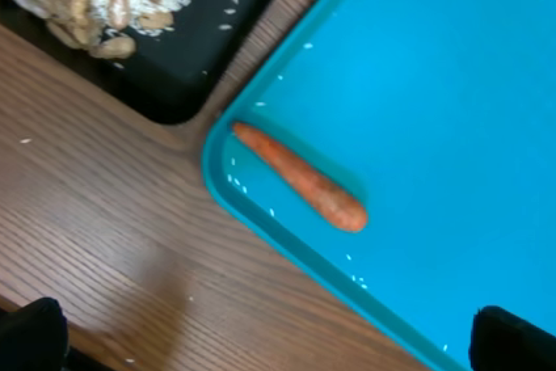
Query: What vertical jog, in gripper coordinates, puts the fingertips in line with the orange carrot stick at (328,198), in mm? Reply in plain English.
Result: The up/down move of the end effector in its own frame that lines it up with the orange carrot stick at (328,198) is 84 millimeters down.
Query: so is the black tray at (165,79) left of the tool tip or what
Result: yes
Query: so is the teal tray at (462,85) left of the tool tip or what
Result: no
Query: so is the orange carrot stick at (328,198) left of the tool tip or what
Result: no
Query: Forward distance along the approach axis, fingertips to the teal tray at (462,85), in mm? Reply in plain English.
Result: Looking down the gripper's axis, the fingertips are behind the teal tray at (462,85) by 255 millimeters.
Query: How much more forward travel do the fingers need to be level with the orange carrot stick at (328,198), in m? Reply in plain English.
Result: Counting only the direction the gripper points, the orange carrot stick at (328,198) is ahead of the jaw tips by 0.203 meters.
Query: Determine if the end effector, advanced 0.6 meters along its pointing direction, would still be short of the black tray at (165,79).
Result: no
